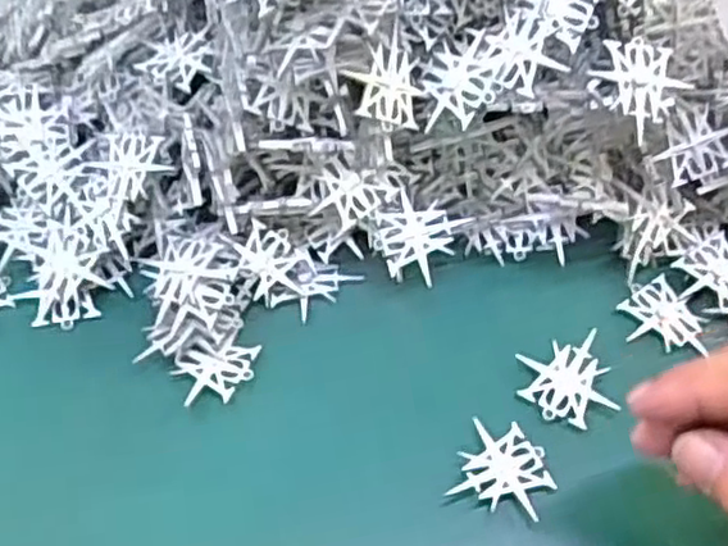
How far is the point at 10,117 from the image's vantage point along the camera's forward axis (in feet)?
1.144

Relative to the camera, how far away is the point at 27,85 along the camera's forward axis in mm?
369

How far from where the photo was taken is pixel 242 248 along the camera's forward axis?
34.1 cm

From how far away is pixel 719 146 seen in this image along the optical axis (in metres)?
0.337

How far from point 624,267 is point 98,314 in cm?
22.5

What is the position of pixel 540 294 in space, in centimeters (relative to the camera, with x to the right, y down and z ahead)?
(7.4, 0.9, 34.6)

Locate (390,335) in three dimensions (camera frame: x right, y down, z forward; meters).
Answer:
(0.011, 0.026, 0.339)

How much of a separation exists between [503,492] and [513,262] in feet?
0.329

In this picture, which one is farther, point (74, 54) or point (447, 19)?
point (74, 54)

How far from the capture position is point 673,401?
24.2 centimetres

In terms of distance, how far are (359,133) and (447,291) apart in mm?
77

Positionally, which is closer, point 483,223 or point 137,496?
point 137,496

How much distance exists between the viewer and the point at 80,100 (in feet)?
1.193

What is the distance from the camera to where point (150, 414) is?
32.2cm

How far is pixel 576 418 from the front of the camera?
0.319m

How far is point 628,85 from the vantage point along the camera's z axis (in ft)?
1.008

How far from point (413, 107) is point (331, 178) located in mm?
45

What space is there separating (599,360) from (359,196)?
116mm

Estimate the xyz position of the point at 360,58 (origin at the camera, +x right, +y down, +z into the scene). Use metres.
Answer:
(-0.001, -0.079, 0.305)

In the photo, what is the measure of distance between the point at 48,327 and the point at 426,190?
0.557 feet
